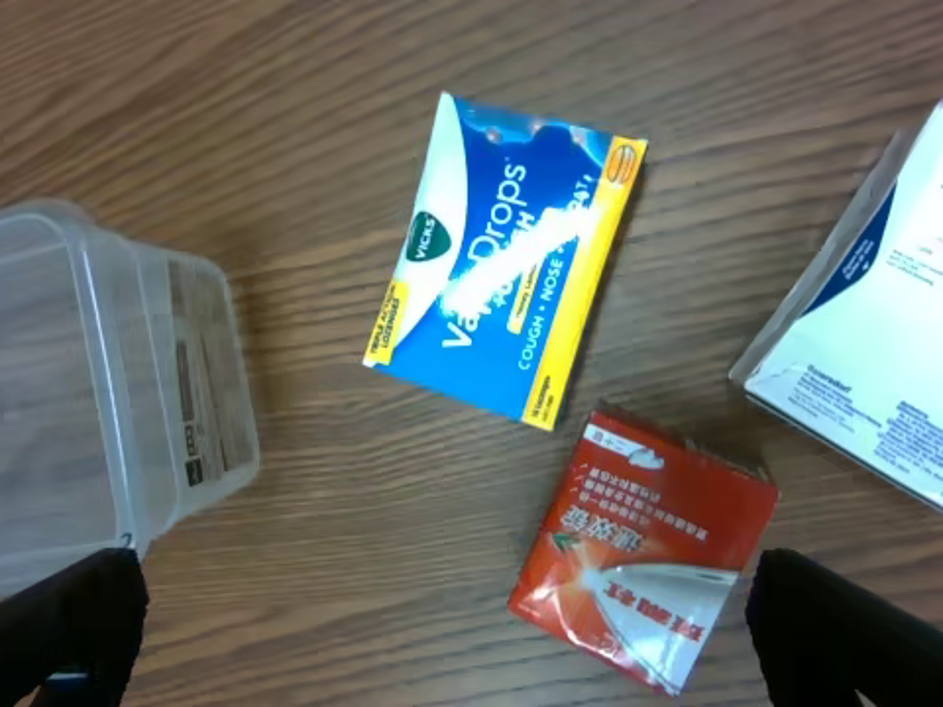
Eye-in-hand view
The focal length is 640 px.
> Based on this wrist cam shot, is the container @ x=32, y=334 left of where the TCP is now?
yes
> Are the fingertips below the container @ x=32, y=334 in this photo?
yes
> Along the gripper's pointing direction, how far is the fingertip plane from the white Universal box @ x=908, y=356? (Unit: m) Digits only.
0.112
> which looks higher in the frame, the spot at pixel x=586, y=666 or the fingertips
the fingertips
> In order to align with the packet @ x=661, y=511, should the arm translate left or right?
right
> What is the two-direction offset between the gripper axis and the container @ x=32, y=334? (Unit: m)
0.223 left, 0.064 down
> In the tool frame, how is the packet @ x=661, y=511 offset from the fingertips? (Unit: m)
0.080 right, 0.078 down, 0.114 forward
